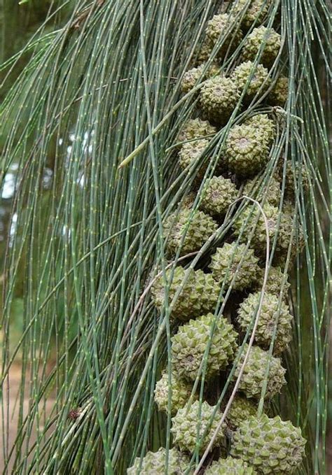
* **the immature green cone at (189, 294) - width:** 1.3 centimetres
* **the immature green cone at (189, 294) depth (from camera):** 23.7 centimetres
* **the spiky seed cone at (198, 345) grip opening:** 1.5 centimetres
* **3D distance between the spiky seed cone at (198, 345) and the immature green cone at (189, 294):** 1.4 centimetres
* **estimated depth of the spiky seed cone at (198, 345):** 23.1 centimetres
